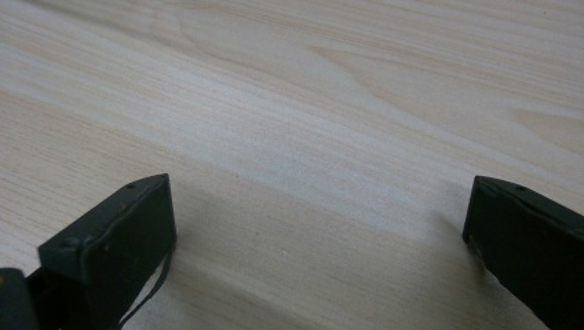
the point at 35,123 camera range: 12 centimeters.
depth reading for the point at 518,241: 7 centimeters.
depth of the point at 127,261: 6 centimeters.
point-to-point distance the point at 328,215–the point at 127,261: 6 centimeters.
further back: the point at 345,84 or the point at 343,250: The point at 345,84.
